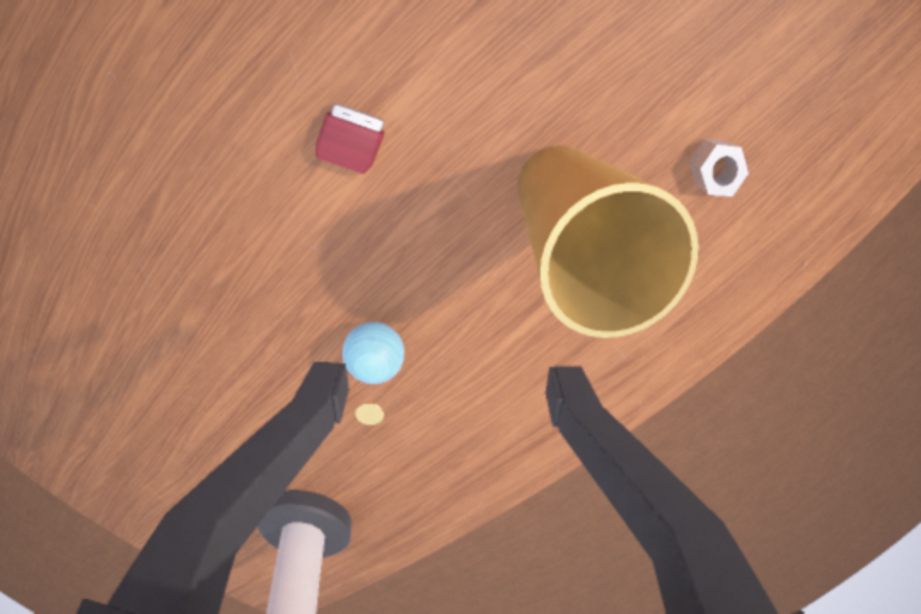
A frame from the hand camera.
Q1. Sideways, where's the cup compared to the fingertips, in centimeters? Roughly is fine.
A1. right by 8 centimeters

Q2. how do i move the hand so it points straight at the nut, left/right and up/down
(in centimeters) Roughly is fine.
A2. right by 18 centimeters; up by 2 centimeters

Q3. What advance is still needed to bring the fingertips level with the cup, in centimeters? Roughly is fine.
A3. 14 centimeters

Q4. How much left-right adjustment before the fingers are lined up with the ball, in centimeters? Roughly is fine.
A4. left by 5 centimeters

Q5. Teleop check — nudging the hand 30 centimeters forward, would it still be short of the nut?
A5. no

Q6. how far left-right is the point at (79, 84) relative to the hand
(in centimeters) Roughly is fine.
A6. left by 23 centimeters

